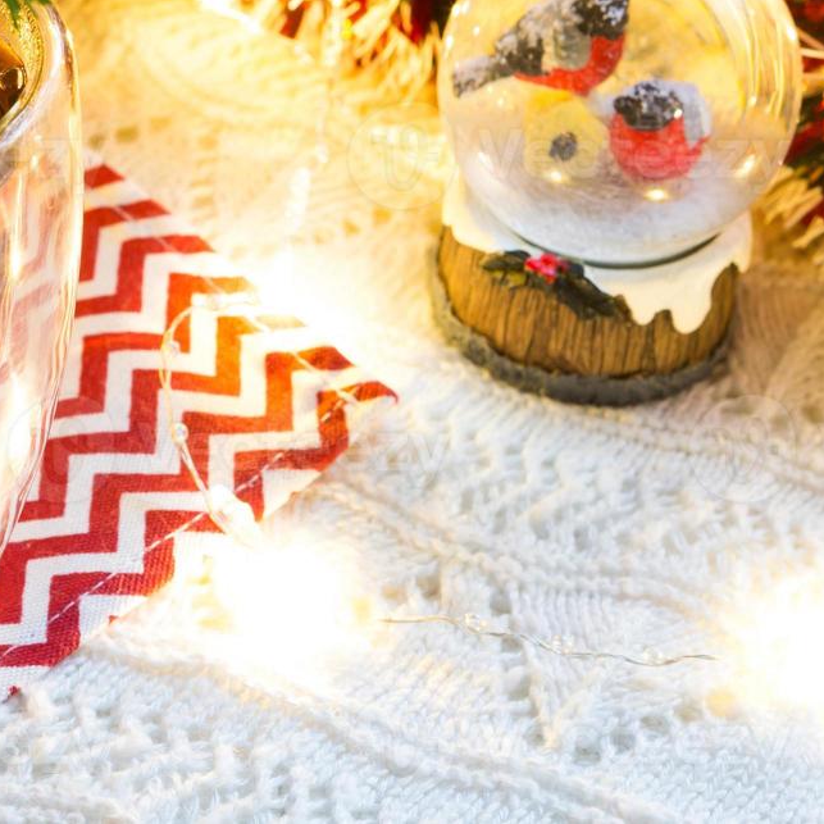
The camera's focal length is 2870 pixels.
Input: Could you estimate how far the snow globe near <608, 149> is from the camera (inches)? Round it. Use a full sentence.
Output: The z-distance from the camera to the snow globe near <608, 149> is 19 inches.
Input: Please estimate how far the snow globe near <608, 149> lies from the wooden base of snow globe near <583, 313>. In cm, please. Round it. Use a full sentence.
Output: Going straight from the snow globe near <608, 149> to the wooden base of snow globe near <583, 313> covers 3 centimetres.
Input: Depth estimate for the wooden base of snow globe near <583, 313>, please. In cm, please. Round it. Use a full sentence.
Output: The distance from the camera to the wooden base of snow globe near <583, 313> is 49 centimetres.
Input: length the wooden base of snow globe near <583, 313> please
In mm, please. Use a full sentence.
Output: A ruler laid along the wooden base of snow globe near <583, 313> would read about 52 millimetres.
